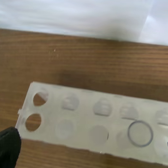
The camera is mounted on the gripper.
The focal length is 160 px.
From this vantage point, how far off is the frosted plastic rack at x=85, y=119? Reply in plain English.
The depth is 152 millimetres.
